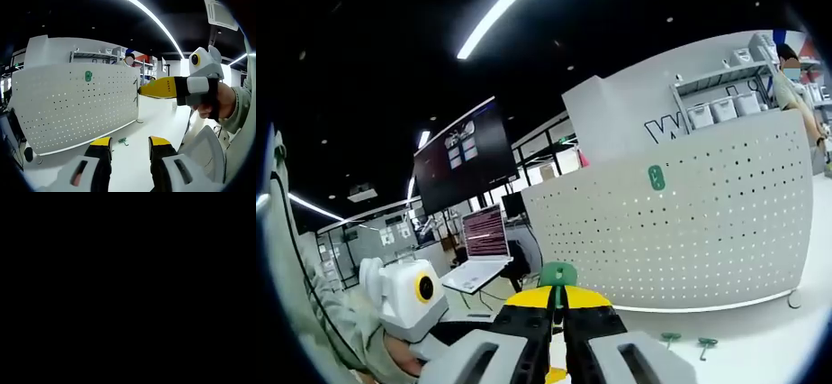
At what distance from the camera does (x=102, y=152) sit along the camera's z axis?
7.1 centimetres

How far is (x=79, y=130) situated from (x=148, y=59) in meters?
5.26

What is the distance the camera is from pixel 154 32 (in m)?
2.39

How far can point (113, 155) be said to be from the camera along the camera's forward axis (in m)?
0.29

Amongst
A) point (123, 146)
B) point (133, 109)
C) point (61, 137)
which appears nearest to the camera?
point (61, 137)

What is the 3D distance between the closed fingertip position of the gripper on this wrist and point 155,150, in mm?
58

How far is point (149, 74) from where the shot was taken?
419.5cm

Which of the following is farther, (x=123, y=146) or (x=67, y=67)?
(x=123, y=146)

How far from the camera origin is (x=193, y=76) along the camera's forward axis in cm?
13.3

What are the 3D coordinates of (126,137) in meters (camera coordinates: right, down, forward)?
(-0.015, 0.209, 0.420)

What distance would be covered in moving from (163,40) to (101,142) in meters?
4.15

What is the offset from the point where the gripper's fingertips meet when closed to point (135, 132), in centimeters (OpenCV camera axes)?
(3.8, 14.9, 33.5)

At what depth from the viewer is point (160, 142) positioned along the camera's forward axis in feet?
0.29

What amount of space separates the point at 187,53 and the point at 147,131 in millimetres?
5223

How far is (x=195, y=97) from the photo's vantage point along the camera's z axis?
0.09 meters

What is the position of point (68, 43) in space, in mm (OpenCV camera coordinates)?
(-1912, -1703, 1731)

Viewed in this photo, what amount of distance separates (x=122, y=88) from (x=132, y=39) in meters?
3.47

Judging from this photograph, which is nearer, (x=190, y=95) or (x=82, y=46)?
(x=190, y=95)

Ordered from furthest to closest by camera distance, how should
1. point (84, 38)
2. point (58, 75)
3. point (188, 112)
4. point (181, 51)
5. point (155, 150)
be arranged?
point (181, 51), point (84, 38), point (188, 112), point (58, 75), point (155, 150)

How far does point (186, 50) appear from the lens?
3368mm

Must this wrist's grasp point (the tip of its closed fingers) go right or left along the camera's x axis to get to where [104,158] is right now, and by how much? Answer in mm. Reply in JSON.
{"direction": "left", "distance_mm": 21}

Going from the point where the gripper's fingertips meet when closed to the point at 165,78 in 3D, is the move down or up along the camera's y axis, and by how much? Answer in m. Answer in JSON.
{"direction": "up", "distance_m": 0.074}

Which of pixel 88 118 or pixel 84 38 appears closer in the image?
pixel 88 118

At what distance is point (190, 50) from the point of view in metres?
3.15

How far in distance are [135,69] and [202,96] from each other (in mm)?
457

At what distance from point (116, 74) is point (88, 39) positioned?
2.98 metres

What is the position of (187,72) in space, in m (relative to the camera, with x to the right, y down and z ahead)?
(3.735, -1.601, 4.346)
